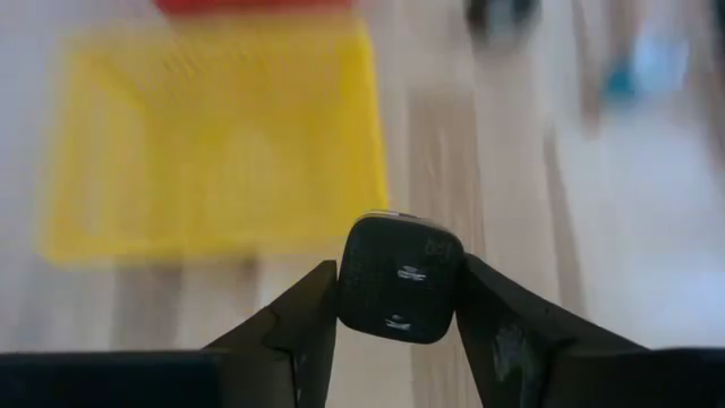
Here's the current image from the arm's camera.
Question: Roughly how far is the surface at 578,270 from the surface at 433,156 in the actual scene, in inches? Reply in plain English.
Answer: The segment joining the surface at 578,270 and the surface at 433,156 has a length of 4.5 inches.

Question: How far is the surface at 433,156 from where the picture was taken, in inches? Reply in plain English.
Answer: The estimated depth of the surface at 433,156 from the camera is 9.6 inches.

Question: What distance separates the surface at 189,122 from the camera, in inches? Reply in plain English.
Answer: From the viewpoint of this photo, the surface at 189,122 is 9.1 inches away.

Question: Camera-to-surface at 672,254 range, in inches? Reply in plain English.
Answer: From the lens, the surface at 672,254 is about 9.2 inches away.

